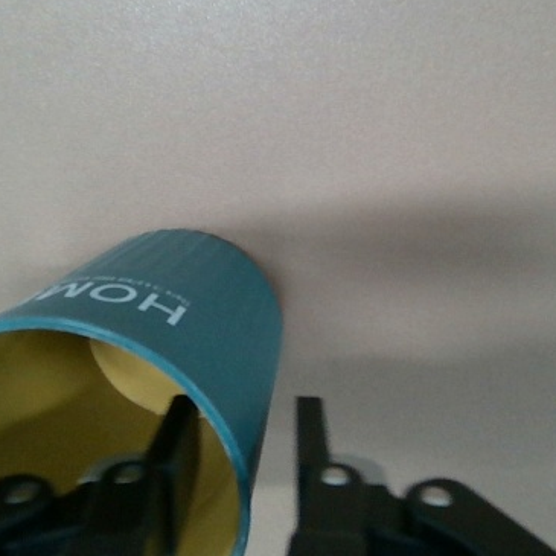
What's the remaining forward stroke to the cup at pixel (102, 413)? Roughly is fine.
approx. 0.04m

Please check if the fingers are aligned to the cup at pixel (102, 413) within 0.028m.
no

